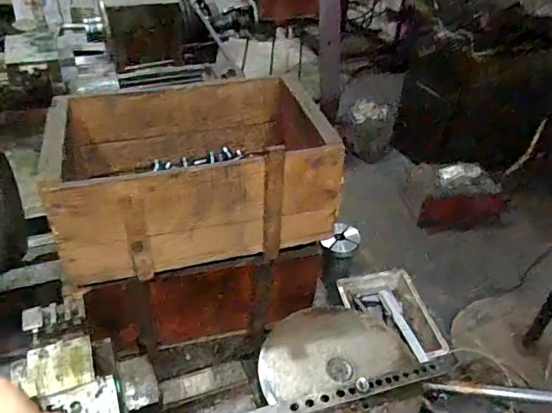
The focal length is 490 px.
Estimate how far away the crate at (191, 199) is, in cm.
69.7
